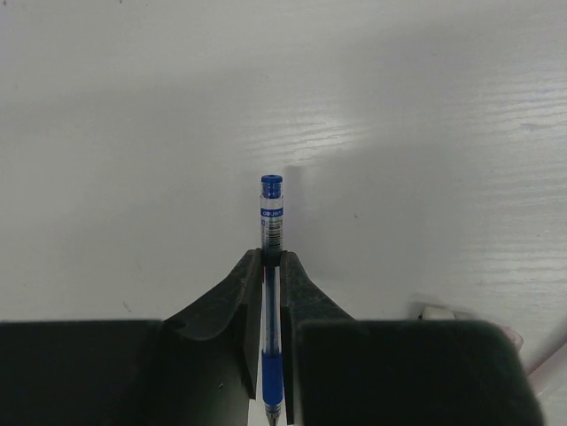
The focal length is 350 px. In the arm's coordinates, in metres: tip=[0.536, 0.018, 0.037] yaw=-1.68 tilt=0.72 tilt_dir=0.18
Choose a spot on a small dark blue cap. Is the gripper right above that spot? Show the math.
Small dark blue cap: pixel (270, 181)
Where the gripper would land: (272, 255)
Gap right in the picture ~ 0.003 m
Gap up in the picture ~ 0.033 m
Picture right, in the arm's axes = (cos(yaw), sin(yaw)) = (cos(-1.68), sin(-1.68)) = (-0.109, -0.994)
Picture up, in the arm's axes = (-sin(yaw), cos(yaw)) = (0.994, -0.109)
Move = gap right * picture right + gap up * picture up = 0.003 * (-0.109, -0.994) + 0.033 * (0.994, -0.109) = (0.032, -0.007) m
Target = tip + move = (0.536, 0.018) + (0.032, -0.007) = (0.568, 0.011) m
Distance to move = sqrt(0.032**2 + (-0.007)**2) = 0.033 m
Lined up (within 0.02 m)? 0.033 >= 0.02, so no
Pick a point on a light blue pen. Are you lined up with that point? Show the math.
Light blue pen: pixel (270, 199)
Where the gripper would land: (272, 255)
Gap right in the picture ~ 0.003 m
Gap up in the picture ~ 0.026 m
Picture right, in the arm's axes = (cos(yaw), sin(yaw)) = (cos(-1.68), sin(-1.68)) = (-0.109, -0.994)
Picture up, in the arm's axes = (-sin(yaw), cos(yaw)) = (0.994, -0.109)
Move = gap right * picture right + gap up * picture up = 0.003 * (-0.109, -0.994) + 0.026 * (0.994, -0.109) = (0.026, -0.006) m
Target = tip + move = (0.536, 0.018) + (0.026, -0.006) = (0.562, 0.012) m
Distance to move = sqrt(0.026**2 + (-0.006)**2) = 0.027 m
Lined up (within 0.02 m)? 0.027 >= 0.02, so no
